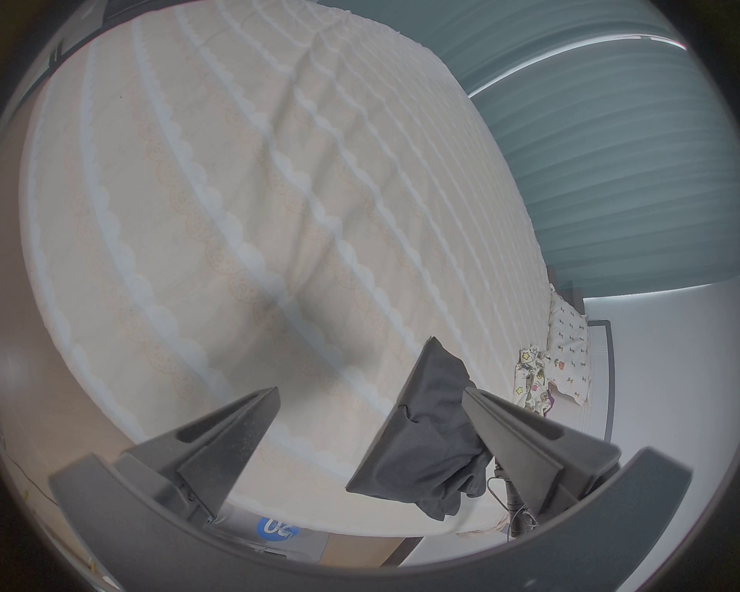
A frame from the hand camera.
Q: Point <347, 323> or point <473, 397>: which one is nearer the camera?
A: point <473, 397>
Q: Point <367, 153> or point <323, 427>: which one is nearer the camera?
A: point <323, 427>
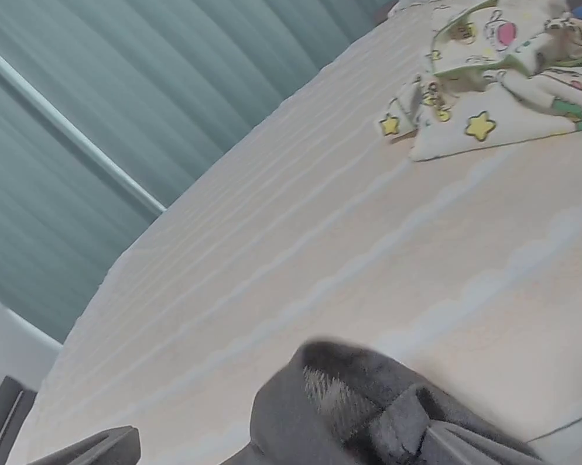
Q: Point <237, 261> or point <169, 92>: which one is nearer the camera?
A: point <237, 261>
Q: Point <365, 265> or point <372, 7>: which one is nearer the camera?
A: point <365, 265>
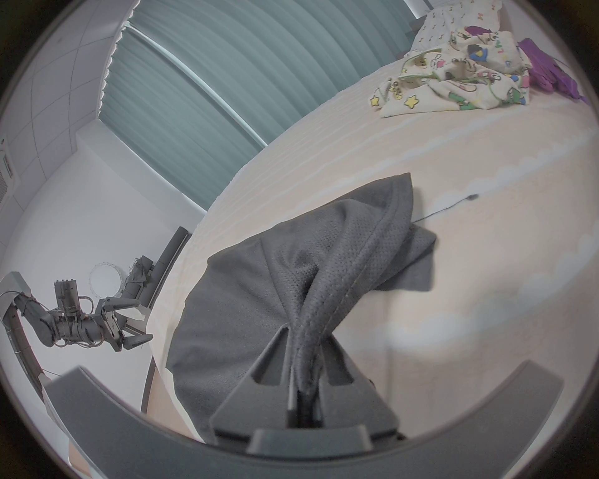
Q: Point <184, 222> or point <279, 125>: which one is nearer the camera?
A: point <279, 125>
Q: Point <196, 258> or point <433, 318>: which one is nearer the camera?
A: point <433, 318>
